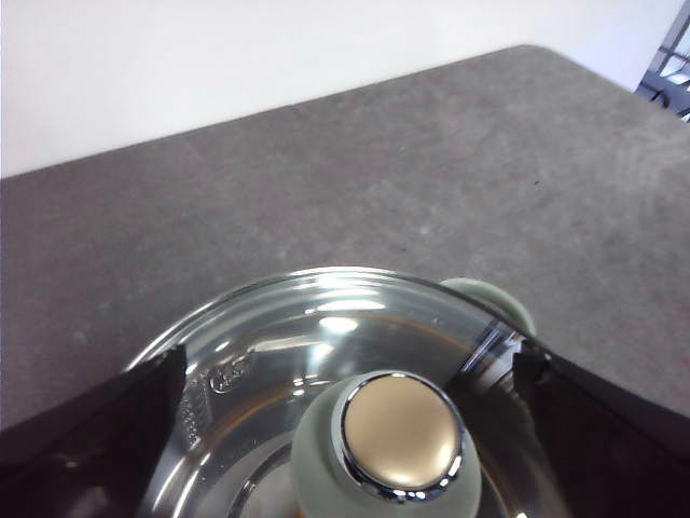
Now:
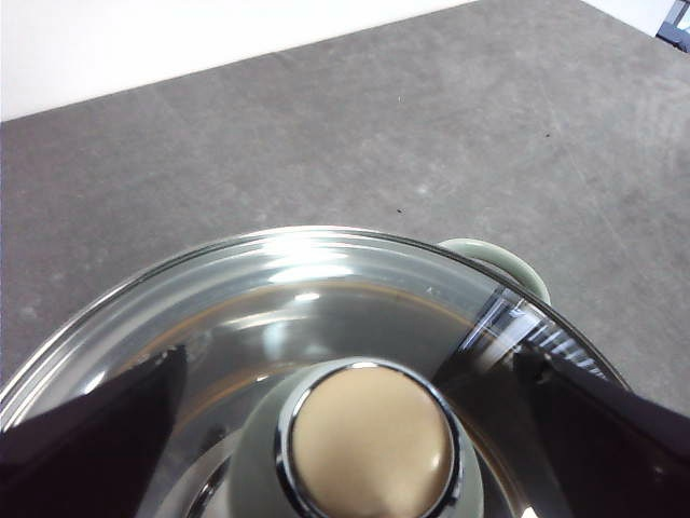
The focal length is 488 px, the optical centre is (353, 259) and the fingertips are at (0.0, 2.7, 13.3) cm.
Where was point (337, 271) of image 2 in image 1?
[360, 304]
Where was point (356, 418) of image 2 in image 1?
[388, 412]
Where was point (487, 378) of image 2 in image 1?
[485, 396]
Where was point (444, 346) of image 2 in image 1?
[447, 369]
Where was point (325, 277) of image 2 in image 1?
[350, 309]
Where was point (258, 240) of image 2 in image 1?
[295, 278]
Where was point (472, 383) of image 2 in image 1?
[471, 402]
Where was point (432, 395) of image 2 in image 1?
[443, 398]
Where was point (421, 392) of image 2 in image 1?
[435, 395]
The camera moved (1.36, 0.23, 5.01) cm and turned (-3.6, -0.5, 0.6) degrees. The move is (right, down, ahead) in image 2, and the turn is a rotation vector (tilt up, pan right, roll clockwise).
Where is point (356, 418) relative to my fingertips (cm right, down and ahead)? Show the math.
Same point in image 1: (388, 412)
Lens distortion: small
Without the rotation = (388, 412) rotated by (3.6, 0.5, -0.6) degrees = (393, 379)
Parallax in y = 379 − 418 = -39 px
Pixels from centre = 379 − 259 = 120 px
Depth = (focal length × move down − pixels from centre × move ahead) ÷ parallax = (488 × 0.23 − 120 × 5.01) ÷ (-39) = (112.24 − 601.2) ÷ (-39) = -488.96 ÷ (-39) = 12.5 cm
Right of the camera = (x − centre x) × depth ÷ focal length = (356 − 353) × 12.5 ÷ 488 = 0.1 cm
Down from the camera = (y − centre y) × depth ÷ focal length = (418 − 259) × 12.5 ÷ 488 = 4.1 cm
Offset = (right, down, depth) − fingertips = (0.1, 4.1, 12.5) − (0.0, 2.7, 13.3) = (0.1, 1.4, -0.8) cm
Between the fingers? maybe
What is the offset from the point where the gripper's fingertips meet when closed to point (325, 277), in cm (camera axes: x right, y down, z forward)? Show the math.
Same point in image 1: (350, 309)
Lens distortion: small
Without the rotation = (350, 309) rotated by (3.6, 0.5, -0.6) degrees = (355, 278)
Parallax in x = 355 − 325 = 30 px
Pixels from centre = 355 − 353 = 2 px
Depth = (focal length × move right − pixels from centre × move ahead) ÷ parallax = (488 × 1.36 − 2 × 5.01) ÷ 30 = (663.68 − 10.02) ÷ 30 = 653.66 ÷ 30 = 21.8 cm
Right of the camera = (x − centre x) × depth ÷ focal length = (325 − 353) × 21.8 ÷ 488 = -1.3 cm
Down from the camera = (y − centre y) × depth ÷ focal length = (277 − 259) × 21.8 ÷ 488 = 0.8 cm
Offset = (right, down, depth) − fingertips = (-1.3, 0.8, 21.8) − (0.0, 2.7, 13.3) = (-1.3, -1.9, 8.5) cm
Between the fingers? no
